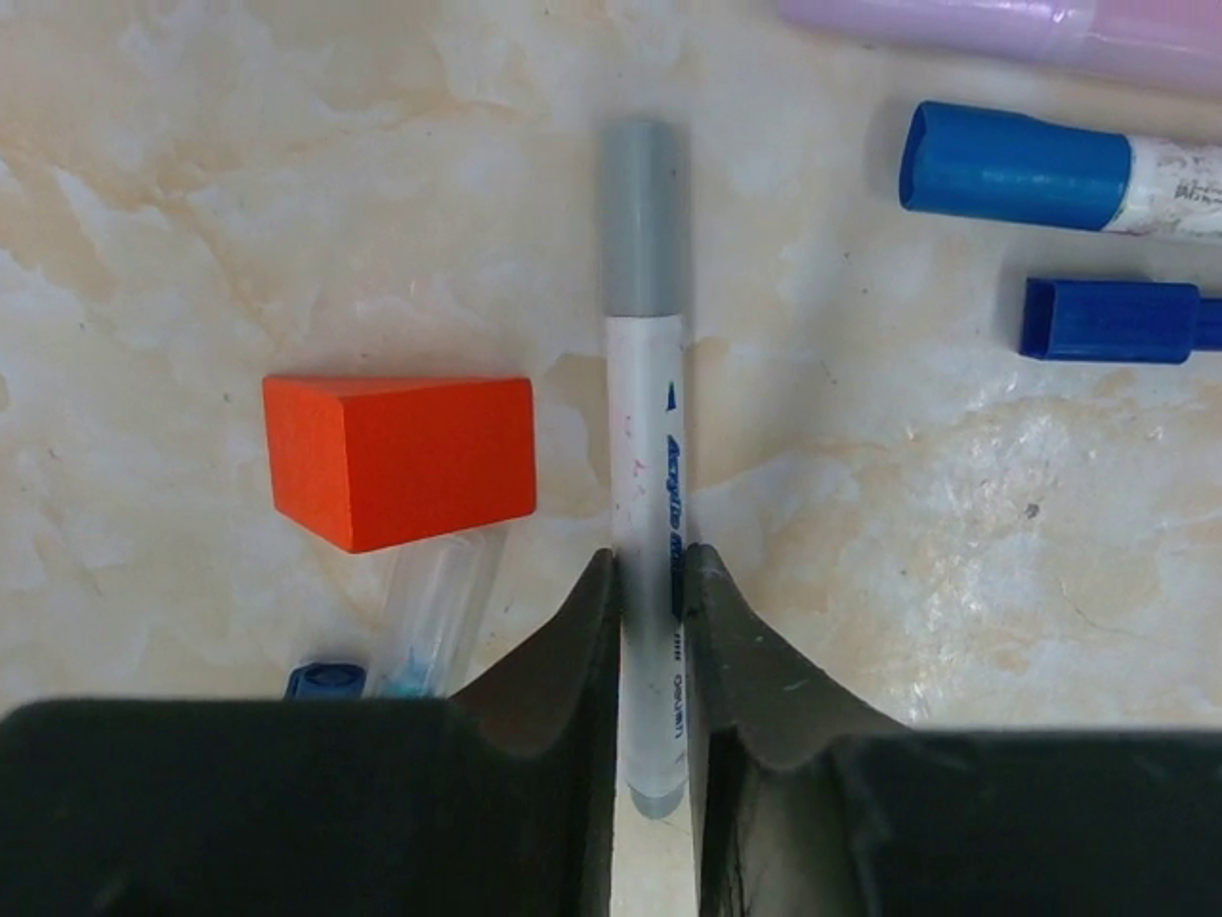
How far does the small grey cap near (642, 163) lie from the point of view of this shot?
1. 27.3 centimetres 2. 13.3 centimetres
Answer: 2.
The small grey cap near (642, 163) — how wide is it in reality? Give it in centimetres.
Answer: 1.4 centimetres
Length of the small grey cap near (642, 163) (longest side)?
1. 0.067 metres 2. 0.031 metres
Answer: 2.
